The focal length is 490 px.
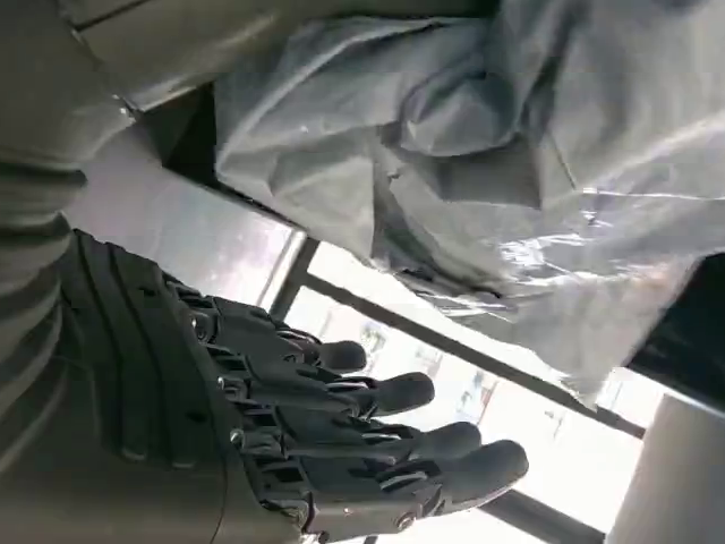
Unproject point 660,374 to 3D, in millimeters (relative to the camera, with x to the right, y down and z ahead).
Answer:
(212, 73, 327)

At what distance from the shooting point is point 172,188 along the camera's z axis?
0.458 meters

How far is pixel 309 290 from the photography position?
2.669 metres

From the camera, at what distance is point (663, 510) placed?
5.969 ft

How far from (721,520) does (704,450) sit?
0.262 m

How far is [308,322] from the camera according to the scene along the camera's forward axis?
265.9 cm

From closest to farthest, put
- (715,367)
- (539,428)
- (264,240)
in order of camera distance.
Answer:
(715,367) → (264,240) → (539,428)

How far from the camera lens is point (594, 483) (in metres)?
2.229

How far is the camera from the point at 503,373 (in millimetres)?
2416

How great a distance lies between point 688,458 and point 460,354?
107.9 centimetres

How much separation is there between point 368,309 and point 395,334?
7.62 inches

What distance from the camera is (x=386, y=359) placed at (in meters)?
2.575

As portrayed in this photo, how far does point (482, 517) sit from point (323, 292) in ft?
4.438

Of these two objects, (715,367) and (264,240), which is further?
(264,240)

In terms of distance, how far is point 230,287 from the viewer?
679 millimetres

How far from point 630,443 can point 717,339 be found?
2267mm

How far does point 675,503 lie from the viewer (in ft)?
5.930

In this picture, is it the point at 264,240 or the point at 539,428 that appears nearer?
the point at 264,240

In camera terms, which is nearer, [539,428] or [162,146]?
[162,146]

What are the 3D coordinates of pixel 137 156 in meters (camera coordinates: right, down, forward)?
(-0.175, -0.090, 0.401)

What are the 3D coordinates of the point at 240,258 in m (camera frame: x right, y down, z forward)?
(-0.160, -0.017, 0.670)

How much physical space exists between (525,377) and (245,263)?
2.032 meters

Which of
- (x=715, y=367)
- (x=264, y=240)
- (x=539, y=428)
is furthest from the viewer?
(x=539, y=428)
